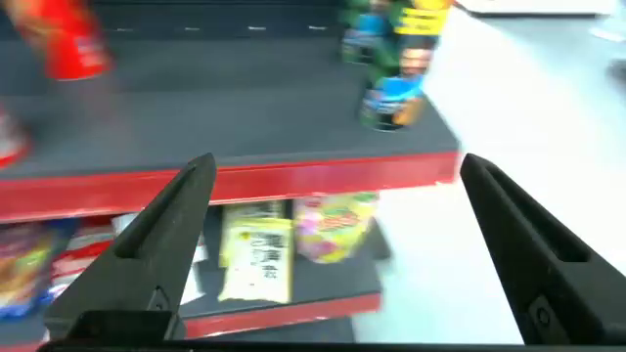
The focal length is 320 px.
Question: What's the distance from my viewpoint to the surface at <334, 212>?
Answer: 63.5 cm

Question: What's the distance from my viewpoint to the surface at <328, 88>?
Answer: 44.5 cm

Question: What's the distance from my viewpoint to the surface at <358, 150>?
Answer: 35.6 cm

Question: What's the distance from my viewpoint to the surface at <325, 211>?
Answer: 62.8 cm

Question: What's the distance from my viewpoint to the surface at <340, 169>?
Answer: 35.3 cm

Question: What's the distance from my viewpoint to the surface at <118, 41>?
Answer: 50.4 cm

